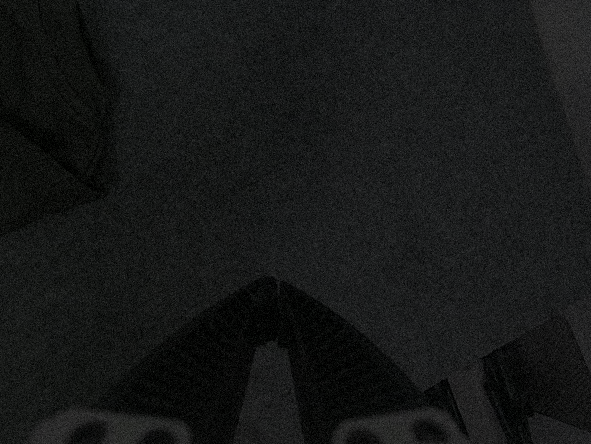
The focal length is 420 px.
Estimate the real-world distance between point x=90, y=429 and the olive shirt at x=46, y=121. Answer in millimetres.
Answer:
231
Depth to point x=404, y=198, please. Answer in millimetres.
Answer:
338
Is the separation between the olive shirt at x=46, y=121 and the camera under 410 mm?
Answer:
yes
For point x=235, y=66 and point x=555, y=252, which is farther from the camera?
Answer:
point x=555, y=252
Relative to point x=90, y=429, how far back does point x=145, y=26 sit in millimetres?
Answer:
210
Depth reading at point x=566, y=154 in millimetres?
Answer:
395
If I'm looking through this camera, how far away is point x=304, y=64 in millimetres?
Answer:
316
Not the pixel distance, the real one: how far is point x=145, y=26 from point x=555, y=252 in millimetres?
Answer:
389
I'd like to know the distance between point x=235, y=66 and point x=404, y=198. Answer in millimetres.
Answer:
164
